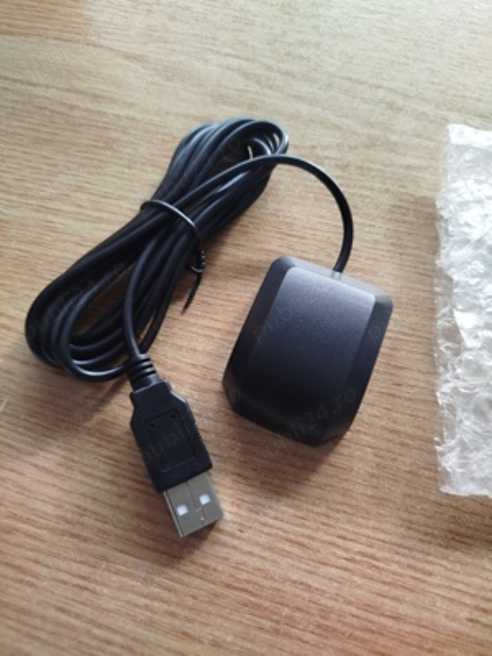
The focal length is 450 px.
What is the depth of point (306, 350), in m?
0.12
